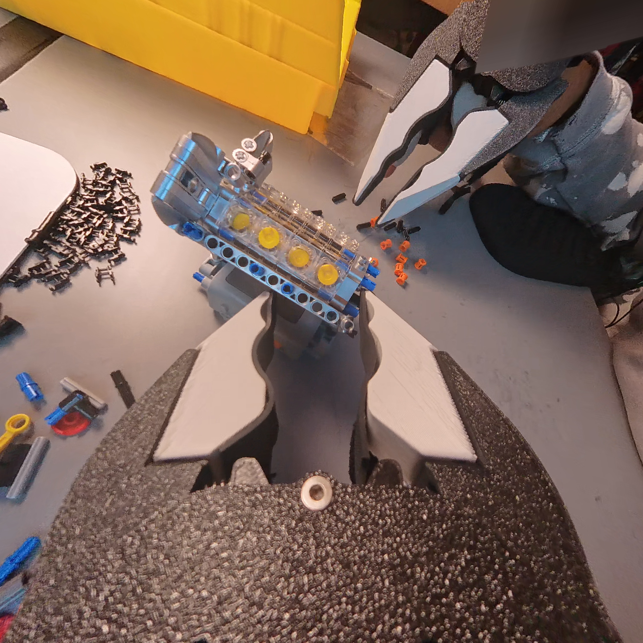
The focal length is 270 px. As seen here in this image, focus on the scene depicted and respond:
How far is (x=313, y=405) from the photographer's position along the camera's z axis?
0.169 meters

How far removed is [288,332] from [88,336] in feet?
0.356

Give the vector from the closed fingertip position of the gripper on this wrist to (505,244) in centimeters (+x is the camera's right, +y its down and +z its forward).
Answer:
(19.1, -6.5, 12.7)

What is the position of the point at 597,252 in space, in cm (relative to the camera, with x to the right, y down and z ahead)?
(32.7, -8.2, 31.9)

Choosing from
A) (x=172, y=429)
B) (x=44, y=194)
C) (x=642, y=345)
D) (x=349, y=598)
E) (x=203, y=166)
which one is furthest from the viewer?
(x=642, y=345)

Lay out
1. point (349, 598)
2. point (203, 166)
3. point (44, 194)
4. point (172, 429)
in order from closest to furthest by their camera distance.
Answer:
point (349, 598)
point (172, 429)
point (203, 166)
point (44, 194)

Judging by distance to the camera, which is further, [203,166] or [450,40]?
[450,40]

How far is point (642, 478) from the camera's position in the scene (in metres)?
0.226

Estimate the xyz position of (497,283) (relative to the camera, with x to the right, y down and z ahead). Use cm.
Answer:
(17.8, -3.8, 27.3)

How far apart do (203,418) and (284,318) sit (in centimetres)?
8.4

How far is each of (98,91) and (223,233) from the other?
0.216m

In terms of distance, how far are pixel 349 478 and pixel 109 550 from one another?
0.134m

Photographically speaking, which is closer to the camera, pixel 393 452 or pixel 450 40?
pixel 393 452

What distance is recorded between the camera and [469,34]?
17.4cm

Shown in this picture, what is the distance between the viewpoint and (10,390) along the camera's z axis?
128mm

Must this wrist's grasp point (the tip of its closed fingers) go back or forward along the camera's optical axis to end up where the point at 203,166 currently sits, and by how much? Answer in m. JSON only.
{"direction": "back", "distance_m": 0.041}

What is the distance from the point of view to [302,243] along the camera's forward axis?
0.131m

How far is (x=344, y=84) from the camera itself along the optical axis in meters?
0.339

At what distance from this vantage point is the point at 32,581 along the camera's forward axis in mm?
96

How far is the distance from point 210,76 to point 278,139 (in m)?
0.072

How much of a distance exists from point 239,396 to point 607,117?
362mm

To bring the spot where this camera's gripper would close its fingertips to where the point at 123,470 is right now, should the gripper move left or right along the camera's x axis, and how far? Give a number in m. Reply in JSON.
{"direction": "left", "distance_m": 0.043}

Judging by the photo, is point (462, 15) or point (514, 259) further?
point (514, 259)

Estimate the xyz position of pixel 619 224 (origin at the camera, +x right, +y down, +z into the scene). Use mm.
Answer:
(336, -109, 305)

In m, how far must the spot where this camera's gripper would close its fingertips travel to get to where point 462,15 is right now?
0.209

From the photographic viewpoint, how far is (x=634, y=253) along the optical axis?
30.7cm

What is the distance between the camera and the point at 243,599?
40 millimetres
